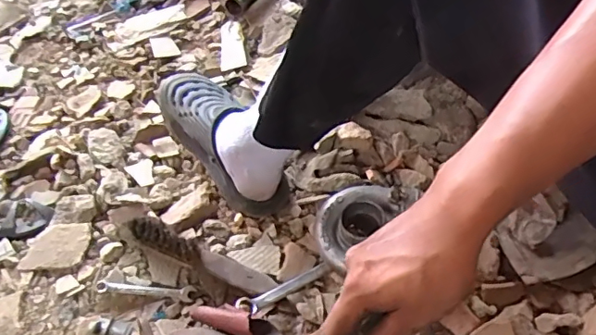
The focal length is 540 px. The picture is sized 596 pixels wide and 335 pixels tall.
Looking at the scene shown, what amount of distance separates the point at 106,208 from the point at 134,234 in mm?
79

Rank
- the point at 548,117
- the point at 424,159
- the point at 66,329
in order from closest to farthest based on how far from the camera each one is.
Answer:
the point at 548,117 < the point at 66,329 < the point at 424,159

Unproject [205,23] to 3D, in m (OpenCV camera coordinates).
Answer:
(-0.181, -0.282, 1.050)

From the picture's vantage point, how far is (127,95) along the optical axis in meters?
0.920

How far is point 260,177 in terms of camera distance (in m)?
0.730

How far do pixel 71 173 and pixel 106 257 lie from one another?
153 millimetres

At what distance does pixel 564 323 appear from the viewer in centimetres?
63.3

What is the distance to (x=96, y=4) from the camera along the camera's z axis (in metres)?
1.074

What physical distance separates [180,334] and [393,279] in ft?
1.127

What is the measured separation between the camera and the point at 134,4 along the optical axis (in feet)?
3.493

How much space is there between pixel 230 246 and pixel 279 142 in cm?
18.3

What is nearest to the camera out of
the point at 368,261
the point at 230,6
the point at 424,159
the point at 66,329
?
the point at 368,261

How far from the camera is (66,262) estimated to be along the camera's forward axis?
0.704 meters

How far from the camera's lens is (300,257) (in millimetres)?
725

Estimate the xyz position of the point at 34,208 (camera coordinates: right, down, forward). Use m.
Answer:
(-0.374, 0.058, 0.760)

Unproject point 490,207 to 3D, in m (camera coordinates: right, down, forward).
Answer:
(0.120, 0.025, 0.335)

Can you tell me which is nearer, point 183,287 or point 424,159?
point 183,287

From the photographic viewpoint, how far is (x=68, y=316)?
666mm

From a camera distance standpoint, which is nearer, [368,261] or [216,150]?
[368,261]

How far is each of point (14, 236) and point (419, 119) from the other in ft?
2.038

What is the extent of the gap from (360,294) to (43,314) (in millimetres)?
481

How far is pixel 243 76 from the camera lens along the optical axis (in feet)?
3.021

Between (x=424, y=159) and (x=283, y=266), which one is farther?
(x=424, y=159)
